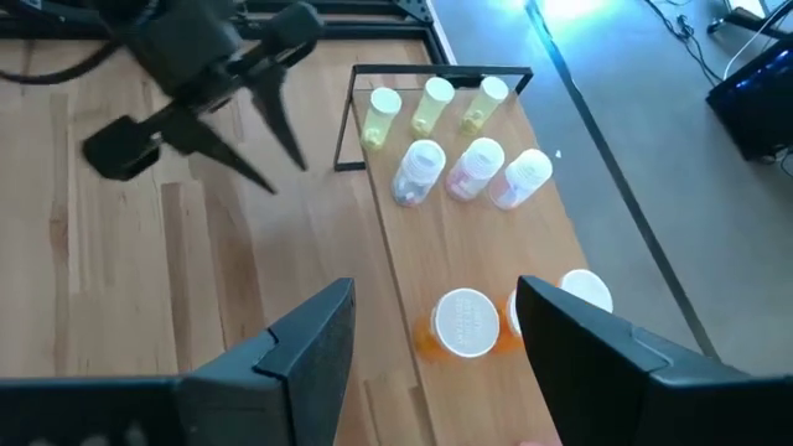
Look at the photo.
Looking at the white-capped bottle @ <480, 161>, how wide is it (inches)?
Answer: 1.3 inches
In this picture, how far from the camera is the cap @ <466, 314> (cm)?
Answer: 26.9 centimetres
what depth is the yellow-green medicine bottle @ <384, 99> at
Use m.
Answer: 0.347 metres
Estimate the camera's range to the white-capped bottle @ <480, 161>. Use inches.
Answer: 13.4 inches
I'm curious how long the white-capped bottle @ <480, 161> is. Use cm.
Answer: 6.5 centimetres
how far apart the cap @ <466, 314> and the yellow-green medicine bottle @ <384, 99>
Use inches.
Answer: 7.6 inches
